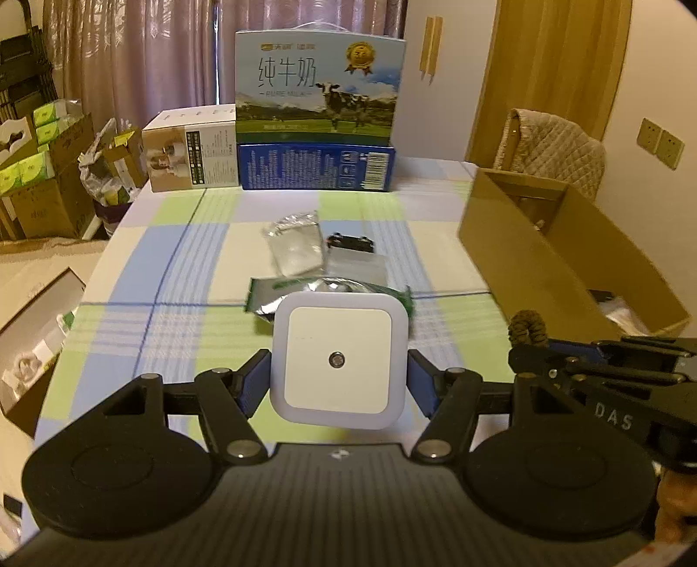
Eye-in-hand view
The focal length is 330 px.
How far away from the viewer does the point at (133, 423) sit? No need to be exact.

Approx. 60 mm.

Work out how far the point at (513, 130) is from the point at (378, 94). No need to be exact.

Approx. 433 mm.

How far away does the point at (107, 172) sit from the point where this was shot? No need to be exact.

Approx. 918 mm.

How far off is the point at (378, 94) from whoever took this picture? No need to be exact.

Approx. 475 mm.

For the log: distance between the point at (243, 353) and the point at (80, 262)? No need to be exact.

Approx. 827 mm.

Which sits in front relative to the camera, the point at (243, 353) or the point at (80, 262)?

The point at (243, 353).

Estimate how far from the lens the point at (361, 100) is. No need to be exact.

Approx. 480 mm.

